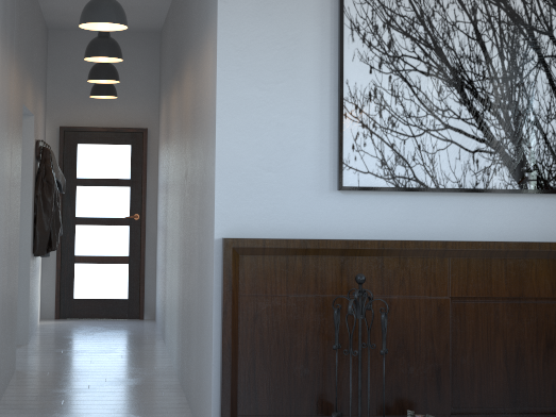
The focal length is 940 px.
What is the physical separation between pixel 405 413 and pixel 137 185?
5996 mm

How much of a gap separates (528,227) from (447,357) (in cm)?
88

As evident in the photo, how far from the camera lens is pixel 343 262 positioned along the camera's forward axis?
5.34 m

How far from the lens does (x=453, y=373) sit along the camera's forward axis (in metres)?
5.51

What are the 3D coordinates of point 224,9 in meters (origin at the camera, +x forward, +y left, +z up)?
(5.23, 0.30, 1.12)

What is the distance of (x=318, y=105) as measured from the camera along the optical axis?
5335mm

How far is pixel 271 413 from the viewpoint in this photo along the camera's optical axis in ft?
17.3

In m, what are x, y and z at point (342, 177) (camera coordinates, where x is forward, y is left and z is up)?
(5.33, -0.36, 0.18)

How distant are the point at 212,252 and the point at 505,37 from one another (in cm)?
208

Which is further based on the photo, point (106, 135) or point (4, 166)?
point (106, 135)

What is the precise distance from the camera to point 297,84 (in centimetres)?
531

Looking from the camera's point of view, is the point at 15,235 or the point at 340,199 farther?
the point at 15,235

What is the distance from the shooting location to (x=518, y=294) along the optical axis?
553 centimetres

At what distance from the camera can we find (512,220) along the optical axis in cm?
555

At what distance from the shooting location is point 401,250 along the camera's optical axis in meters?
5.36

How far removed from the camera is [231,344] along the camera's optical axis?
5.19 metres

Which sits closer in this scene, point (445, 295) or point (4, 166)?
point (445, 295)

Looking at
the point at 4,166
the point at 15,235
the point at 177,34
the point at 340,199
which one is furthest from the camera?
the point at 177,34

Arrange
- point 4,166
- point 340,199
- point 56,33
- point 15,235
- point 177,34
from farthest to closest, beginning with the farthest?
1. point 56,33
2. point 177,34
3. point 15,235
4. point 4,166
5. point 340,199

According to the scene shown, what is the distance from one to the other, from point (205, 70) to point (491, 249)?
78.3 inches

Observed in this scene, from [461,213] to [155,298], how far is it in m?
5.89

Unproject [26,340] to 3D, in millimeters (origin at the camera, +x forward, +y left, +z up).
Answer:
(8858, 2382, -1254)

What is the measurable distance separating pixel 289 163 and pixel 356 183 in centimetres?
39
